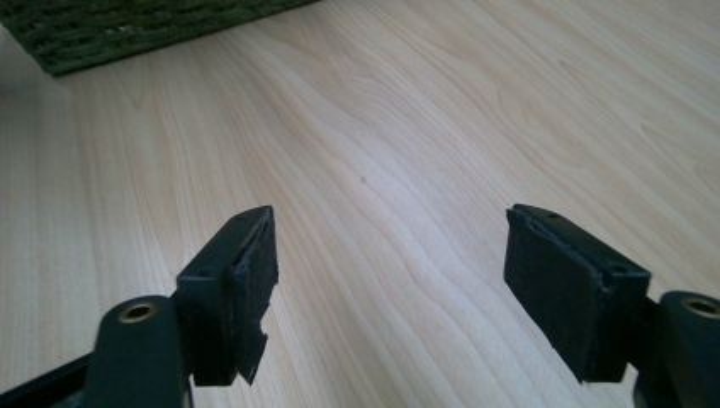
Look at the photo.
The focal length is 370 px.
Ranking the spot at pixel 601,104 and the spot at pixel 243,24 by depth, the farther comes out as the spot at pixel 243,24.
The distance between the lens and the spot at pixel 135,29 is 0.275 meters.
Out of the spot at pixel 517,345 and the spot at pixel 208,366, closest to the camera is the spot at pixel 208,366.
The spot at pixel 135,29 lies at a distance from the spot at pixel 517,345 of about 0.328 meters.
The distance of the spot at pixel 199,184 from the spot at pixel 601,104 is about 0.269 meters.
